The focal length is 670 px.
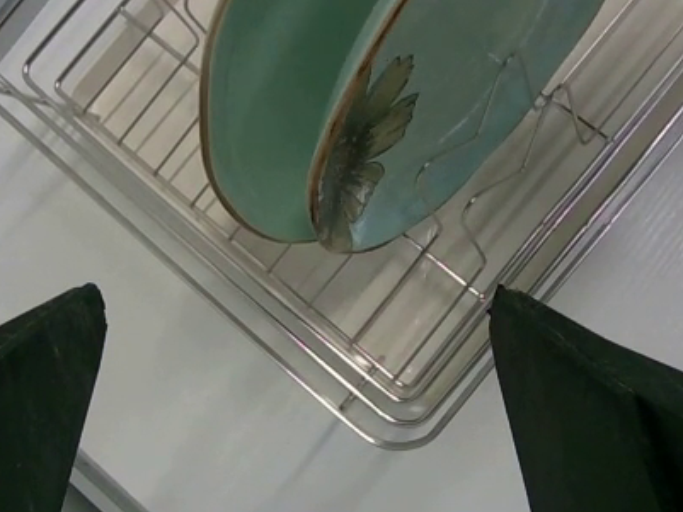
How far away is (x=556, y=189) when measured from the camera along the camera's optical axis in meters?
0.386

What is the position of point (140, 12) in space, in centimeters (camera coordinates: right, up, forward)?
(-12.8, 15.5, 41.4)

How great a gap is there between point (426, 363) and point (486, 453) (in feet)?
0.228

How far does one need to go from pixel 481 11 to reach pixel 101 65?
257 millimetres

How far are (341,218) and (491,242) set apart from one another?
0.448 ft

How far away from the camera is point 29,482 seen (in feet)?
0.373

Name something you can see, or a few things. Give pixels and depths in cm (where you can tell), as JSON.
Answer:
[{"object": "held plate", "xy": [505, 38], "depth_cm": 28.5}, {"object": "rack", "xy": [455, 378]}]

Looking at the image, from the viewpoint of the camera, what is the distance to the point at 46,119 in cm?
38.1

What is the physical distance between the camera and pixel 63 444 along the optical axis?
0.128 meters

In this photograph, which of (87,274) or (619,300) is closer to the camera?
(619,300)

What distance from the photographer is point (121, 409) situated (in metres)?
0.427

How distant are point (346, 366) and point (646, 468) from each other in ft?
1.036

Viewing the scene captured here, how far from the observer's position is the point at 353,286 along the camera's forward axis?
0.390m

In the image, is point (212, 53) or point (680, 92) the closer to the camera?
point (212, 53)

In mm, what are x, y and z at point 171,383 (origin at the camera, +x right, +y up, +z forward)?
(-108, -81, 424)

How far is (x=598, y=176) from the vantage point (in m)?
0.388

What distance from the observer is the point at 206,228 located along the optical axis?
40.1 cm

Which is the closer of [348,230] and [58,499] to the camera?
[58,499]
